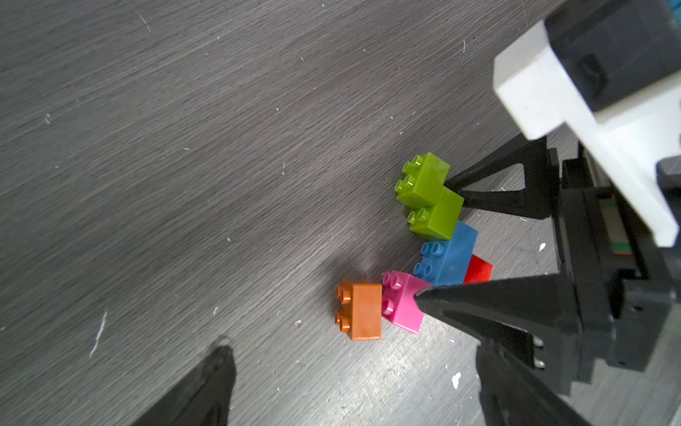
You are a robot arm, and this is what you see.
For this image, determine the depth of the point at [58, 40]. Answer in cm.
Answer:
Roughly 17.9 centimeters
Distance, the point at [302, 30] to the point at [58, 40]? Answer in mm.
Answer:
Roughly 157 millimeters
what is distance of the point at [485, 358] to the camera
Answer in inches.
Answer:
Roughly 3.8 inches
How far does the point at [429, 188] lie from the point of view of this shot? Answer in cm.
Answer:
Roughly 18.7 centimeters
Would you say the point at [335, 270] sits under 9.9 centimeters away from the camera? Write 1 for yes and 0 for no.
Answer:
0
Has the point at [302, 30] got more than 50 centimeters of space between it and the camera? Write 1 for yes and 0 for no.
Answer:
0
